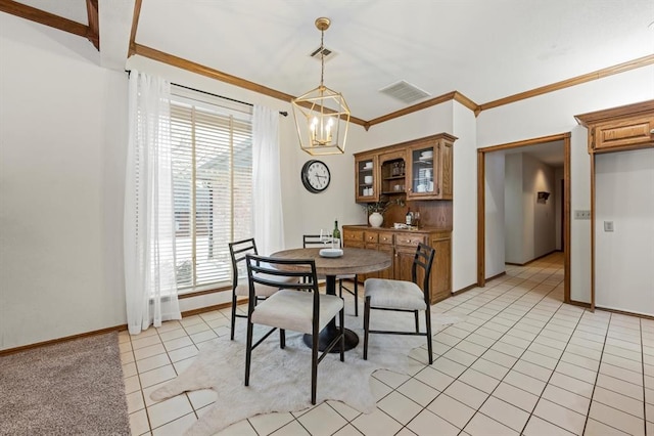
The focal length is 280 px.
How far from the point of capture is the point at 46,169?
240 centimetres

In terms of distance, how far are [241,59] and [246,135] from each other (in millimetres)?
861

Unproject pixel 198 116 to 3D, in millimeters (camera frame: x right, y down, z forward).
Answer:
(-1484, -1177, 3184)

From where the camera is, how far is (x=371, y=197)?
4.55m

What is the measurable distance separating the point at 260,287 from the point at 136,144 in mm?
1836

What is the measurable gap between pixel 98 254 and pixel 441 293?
153 inches

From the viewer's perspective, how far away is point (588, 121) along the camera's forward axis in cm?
304

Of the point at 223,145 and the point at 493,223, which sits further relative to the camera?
the point at 493,223

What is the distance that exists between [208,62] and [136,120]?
1.02 meters

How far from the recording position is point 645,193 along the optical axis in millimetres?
3062

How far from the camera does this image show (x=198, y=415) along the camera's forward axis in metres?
1.62

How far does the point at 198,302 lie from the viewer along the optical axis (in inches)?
127

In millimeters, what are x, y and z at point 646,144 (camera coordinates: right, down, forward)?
(3249, -743, 2799)

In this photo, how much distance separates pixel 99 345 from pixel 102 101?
224 cm

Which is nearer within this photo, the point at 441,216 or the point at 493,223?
the point at 441,216

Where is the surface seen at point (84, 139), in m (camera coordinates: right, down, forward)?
(-2.25, -0.72, 2.55)

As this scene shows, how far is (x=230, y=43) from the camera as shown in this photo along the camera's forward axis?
2.72 meters

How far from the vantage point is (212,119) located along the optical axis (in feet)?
10.7

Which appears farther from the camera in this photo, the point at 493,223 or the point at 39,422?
the point at 493,223

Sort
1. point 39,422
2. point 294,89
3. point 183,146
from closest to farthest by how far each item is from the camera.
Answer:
point 39,422
point 183,146
point 294,89

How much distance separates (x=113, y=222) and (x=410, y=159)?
144 inches

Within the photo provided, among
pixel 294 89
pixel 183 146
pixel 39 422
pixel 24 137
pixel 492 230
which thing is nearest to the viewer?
pixel 39 422

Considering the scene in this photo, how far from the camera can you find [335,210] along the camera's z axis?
4547 mm
